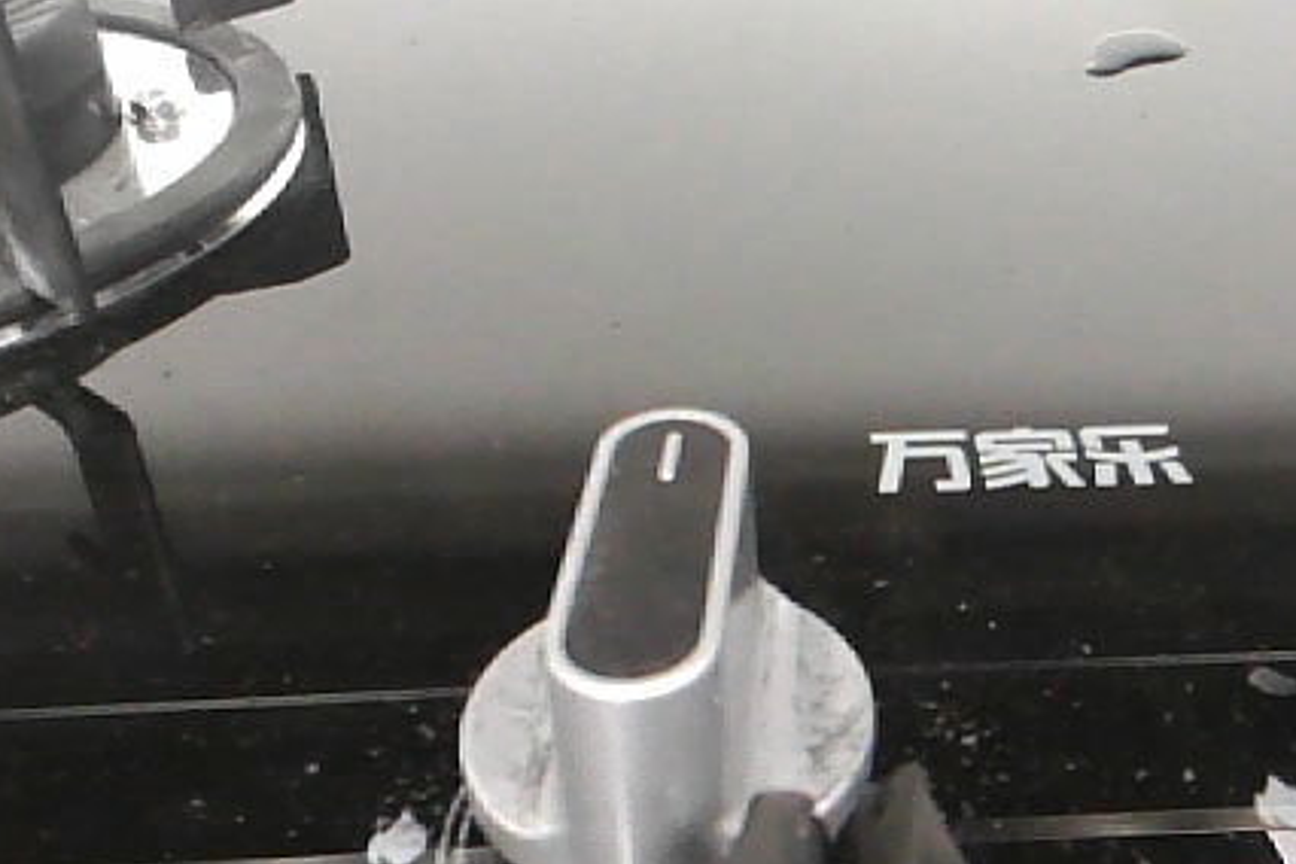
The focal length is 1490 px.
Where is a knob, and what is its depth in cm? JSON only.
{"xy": [673, 692], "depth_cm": 12.9}
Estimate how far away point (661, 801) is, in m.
0.135
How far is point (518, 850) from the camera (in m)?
0.145
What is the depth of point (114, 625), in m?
0.200
